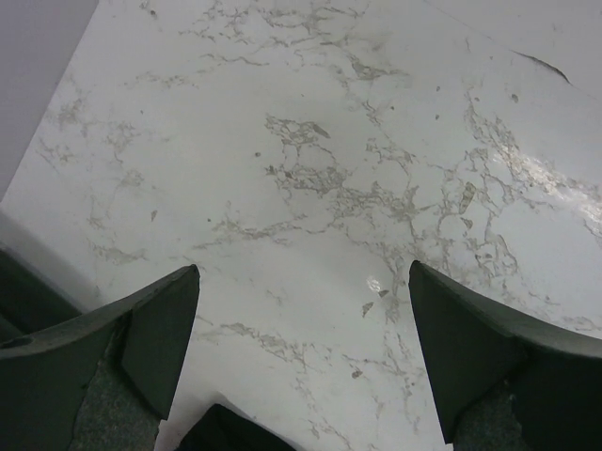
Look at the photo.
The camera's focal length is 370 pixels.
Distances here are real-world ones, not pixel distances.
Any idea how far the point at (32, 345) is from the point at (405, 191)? Just about 28.4 cm.
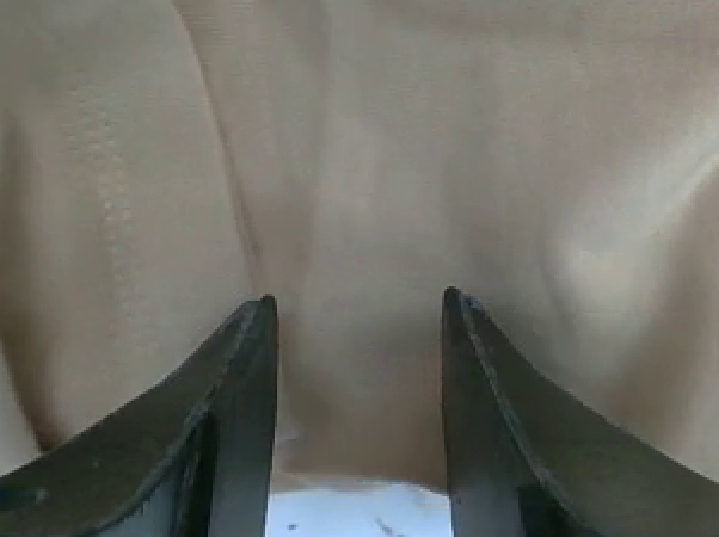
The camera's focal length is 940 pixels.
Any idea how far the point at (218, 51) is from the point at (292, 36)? Just about 1.2 cm.
